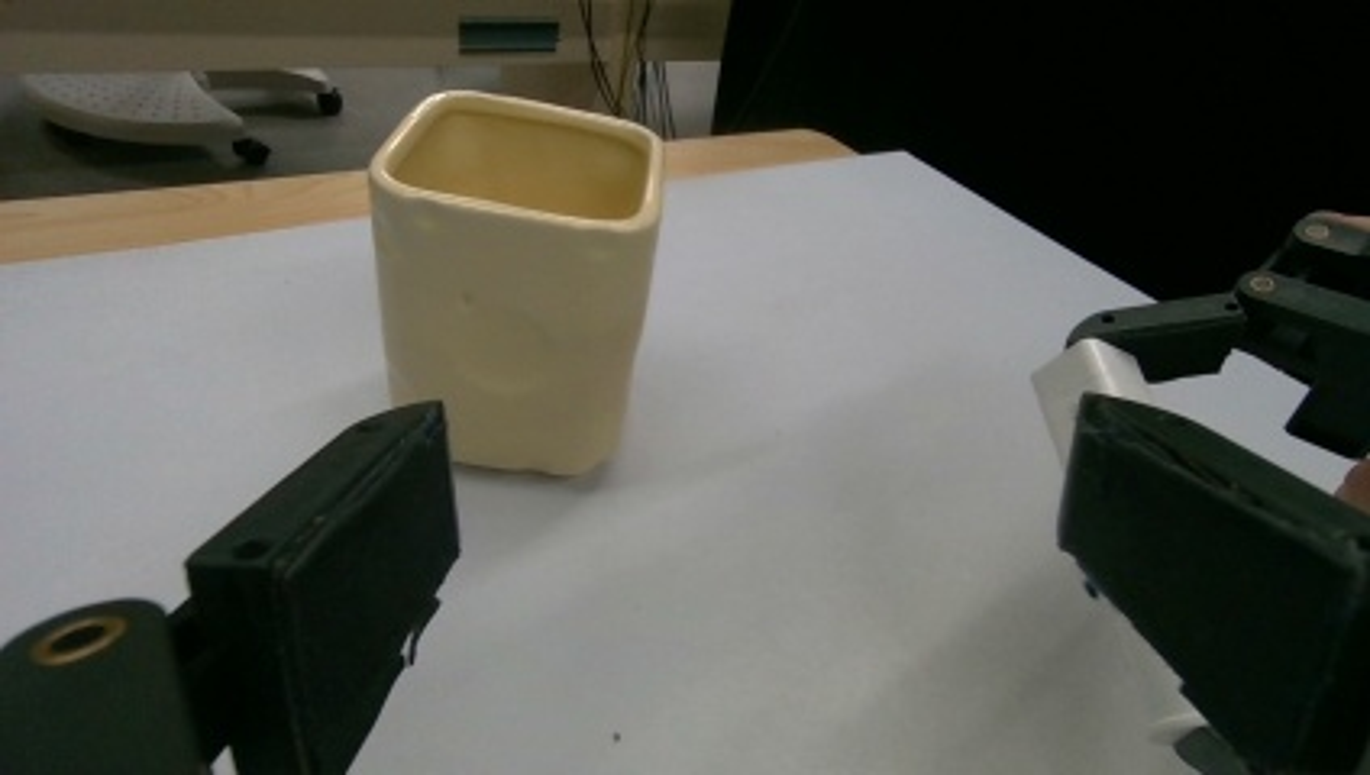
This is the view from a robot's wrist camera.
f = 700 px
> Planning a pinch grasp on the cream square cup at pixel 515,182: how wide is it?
3 inches.
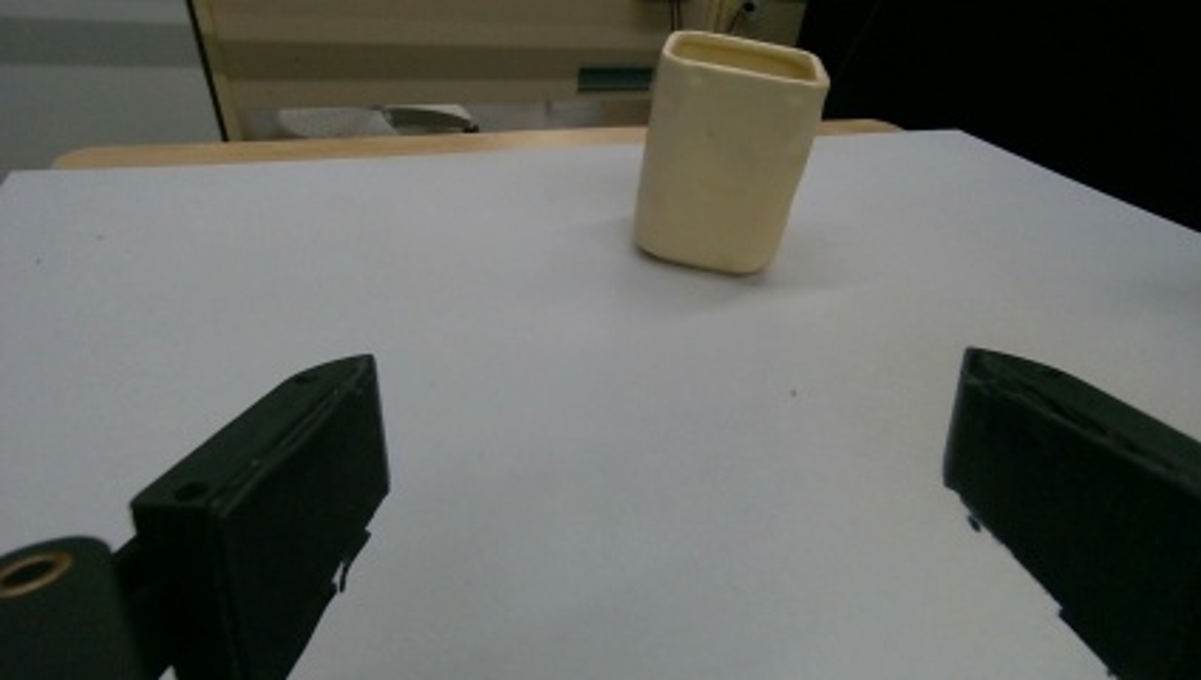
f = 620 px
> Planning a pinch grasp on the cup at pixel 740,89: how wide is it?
3 inches.
